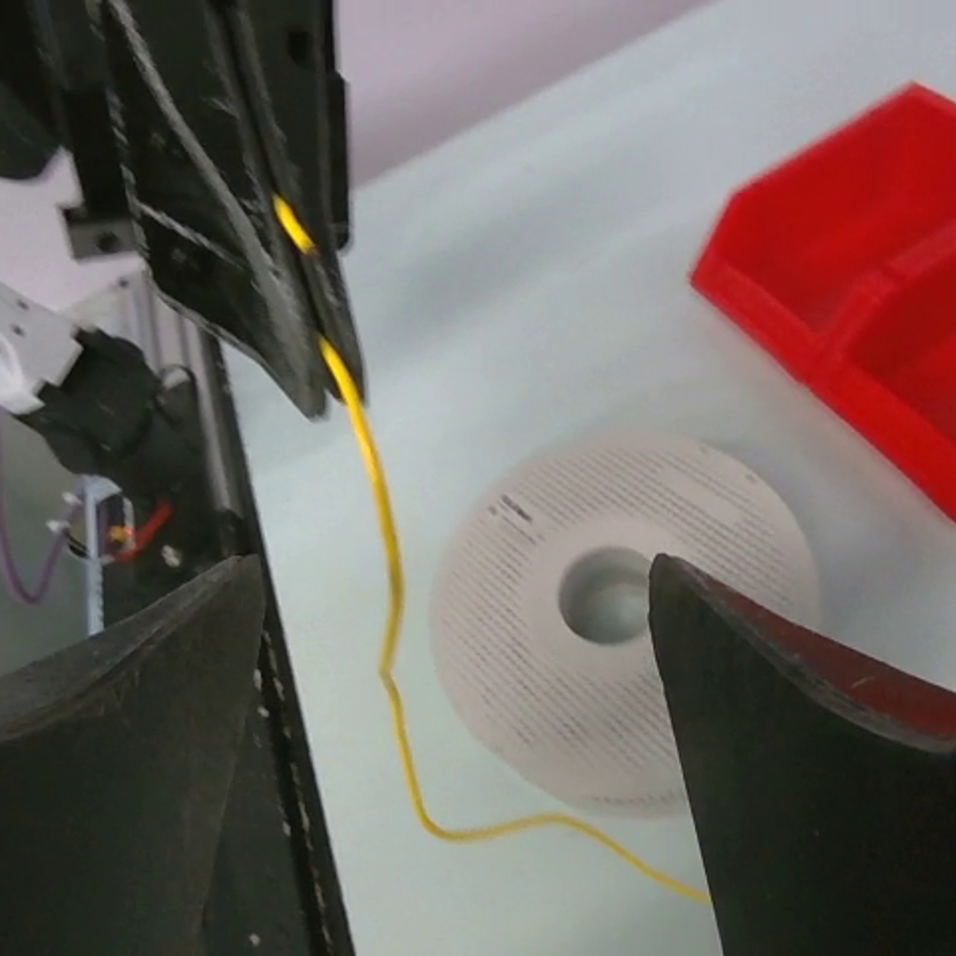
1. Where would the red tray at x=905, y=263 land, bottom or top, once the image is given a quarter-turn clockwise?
bottom
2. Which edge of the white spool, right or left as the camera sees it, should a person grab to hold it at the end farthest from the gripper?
right
